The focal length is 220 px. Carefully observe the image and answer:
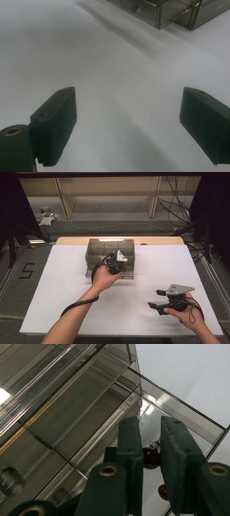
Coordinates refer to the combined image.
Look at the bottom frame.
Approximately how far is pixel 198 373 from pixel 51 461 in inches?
6.72

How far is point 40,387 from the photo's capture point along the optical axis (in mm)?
108

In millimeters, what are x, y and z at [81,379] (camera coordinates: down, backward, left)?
(-27, -120, 18)

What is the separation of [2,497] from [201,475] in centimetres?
9.0

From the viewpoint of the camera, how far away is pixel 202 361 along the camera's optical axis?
0.229 meters

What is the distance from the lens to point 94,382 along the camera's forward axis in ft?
0.424

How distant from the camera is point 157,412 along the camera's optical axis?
0.212 m

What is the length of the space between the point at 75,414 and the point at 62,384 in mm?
24

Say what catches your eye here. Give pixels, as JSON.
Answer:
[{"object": "drawer", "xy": [193, 414]}]

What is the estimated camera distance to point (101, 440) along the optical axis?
0.573 ft

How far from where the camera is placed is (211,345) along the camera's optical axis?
0.235 m

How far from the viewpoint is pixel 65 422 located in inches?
5.07

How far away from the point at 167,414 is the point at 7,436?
145 mm

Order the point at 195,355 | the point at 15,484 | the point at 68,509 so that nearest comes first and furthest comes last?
1. the point at 68,509
2. the point at 15,484
3. the point at 195,355

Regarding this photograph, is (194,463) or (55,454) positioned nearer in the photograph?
(194,463)

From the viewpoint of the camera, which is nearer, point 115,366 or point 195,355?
point 115,366

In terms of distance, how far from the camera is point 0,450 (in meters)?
0.105

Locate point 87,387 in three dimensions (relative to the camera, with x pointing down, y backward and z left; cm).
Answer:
(-2.4, -12.7, 1.6)
